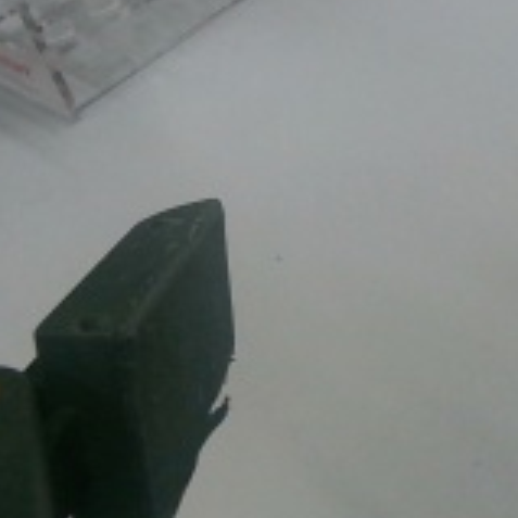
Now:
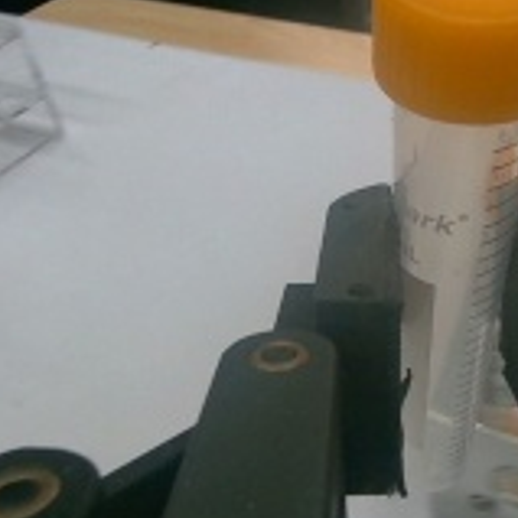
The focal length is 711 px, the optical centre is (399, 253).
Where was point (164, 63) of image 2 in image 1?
out of view
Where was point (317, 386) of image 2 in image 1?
on the gripper
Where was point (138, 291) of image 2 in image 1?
[404, 149]
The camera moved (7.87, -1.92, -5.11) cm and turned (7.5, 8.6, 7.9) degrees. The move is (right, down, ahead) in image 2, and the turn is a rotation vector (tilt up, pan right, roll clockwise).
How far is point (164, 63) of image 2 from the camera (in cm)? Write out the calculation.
Same point in image 1: out of view, so can't triangulate
Depth by eye ~ 50.1 cm
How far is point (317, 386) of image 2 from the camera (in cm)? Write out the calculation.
Same point in image 1: it moves with the camera, so can't triangulate
Depth by eye ~ 6.3 cm
